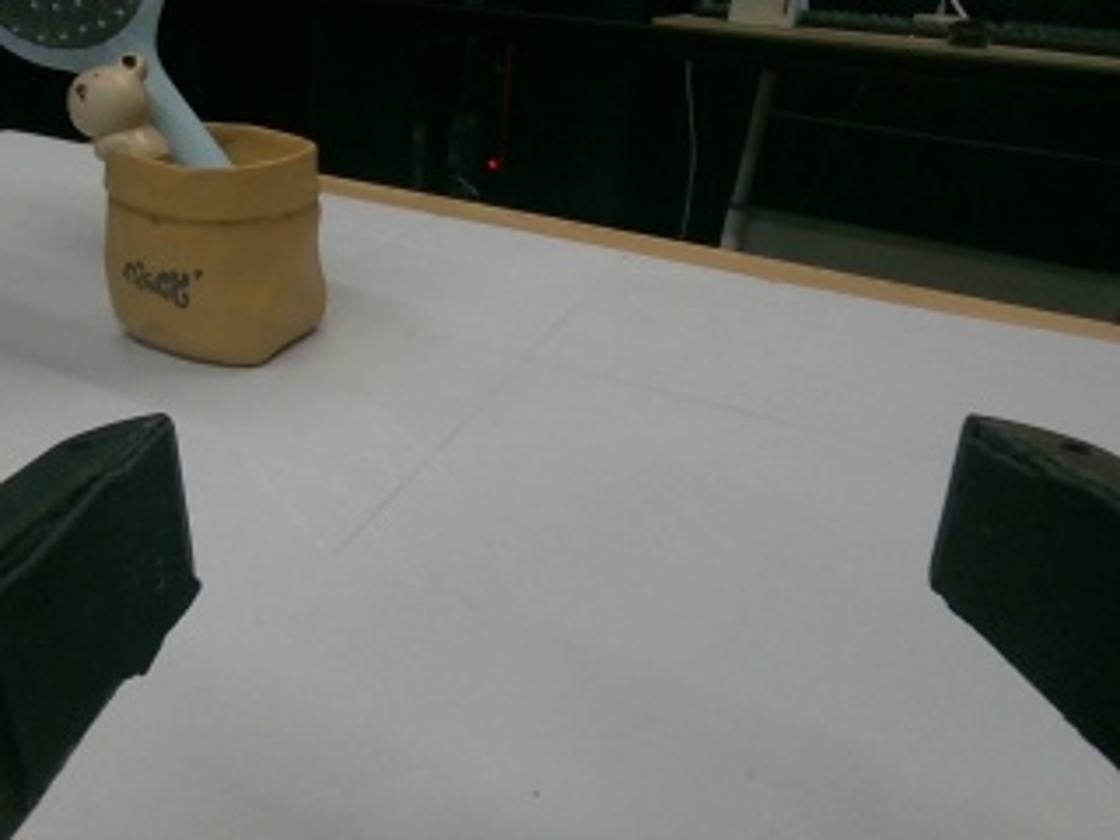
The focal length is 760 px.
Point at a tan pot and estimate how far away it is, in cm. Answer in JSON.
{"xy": [215, 285], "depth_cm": 27.5}
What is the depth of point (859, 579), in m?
0.209
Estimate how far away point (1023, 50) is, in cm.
108.6
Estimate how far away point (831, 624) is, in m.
0.195
